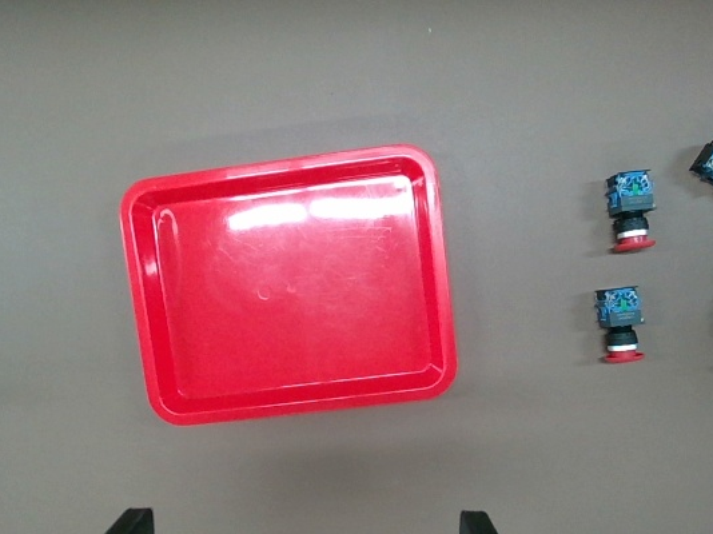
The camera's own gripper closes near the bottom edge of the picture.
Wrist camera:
The separation between the fingertips and the red tray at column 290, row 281 measures 16.5 in.
